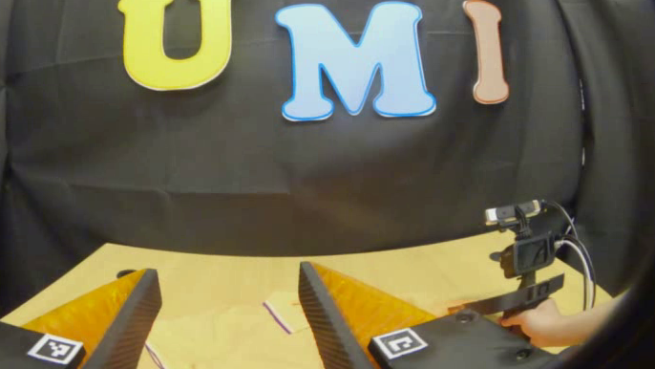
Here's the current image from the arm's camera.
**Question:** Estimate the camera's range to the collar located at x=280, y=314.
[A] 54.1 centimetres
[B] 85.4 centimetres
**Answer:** A

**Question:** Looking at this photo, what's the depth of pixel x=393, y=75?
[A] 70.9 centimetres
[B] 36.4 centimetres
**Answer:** A

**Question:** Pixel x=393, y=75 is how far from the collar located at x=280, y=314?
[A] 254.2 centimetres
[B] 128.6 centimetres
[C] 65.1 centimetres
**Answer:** C

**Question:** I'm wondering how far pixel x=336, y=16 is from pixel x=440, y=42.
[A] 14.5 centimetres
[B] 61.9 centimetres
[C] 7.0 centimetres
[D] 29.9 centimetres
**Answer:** D

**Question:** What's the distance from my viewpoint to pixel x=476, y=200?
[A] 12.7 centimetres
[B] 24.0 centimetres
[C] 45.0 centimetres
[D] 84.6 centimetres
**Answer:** D

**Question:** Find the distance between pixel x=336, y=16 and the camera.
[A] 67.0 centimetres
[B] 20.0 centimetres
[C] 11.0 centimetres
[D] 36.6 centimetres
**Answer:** A

